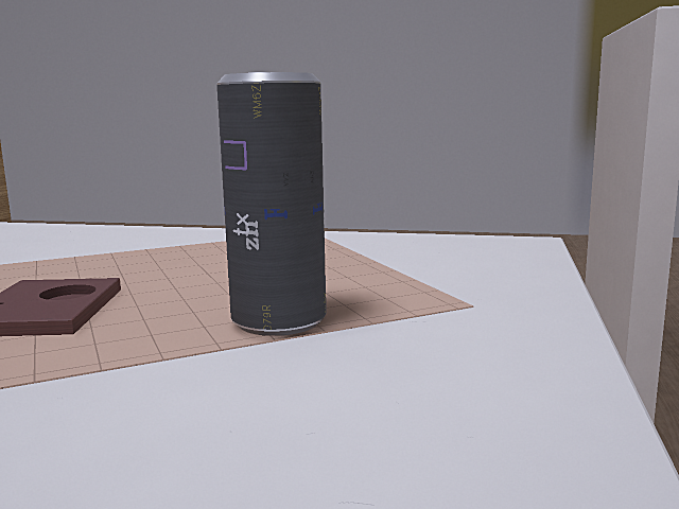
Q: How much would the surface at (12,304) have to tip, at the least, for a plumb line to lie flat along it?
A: Around 90 degrees
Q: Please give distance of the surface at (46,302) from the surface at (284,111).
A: Around 7.3 in
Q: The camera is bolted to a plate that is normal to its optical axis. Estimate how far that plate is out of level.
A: Around 77 degrees
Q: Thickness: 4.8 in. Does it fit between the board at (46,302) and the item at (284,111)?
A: No
